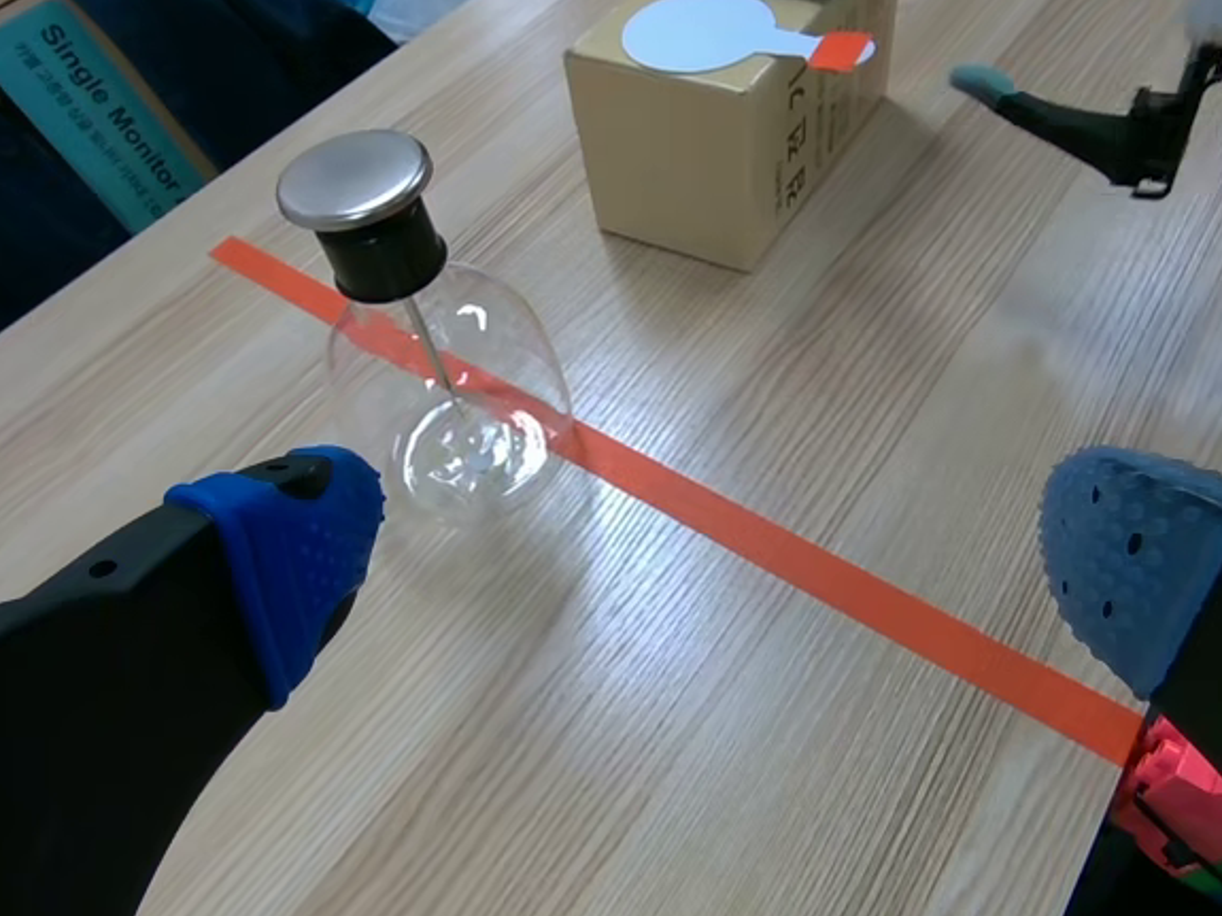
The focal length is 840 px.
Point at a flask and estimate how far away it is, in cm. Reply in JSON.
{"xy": [449, 387], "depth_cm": 31.3}
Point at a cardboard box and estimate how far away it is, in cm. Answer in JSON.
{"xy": [704, 164], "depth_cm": 39.2}
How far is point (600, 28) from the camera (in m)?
0.388
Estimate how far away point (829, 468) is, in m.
0.356
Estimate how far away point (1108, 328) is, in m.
0.377
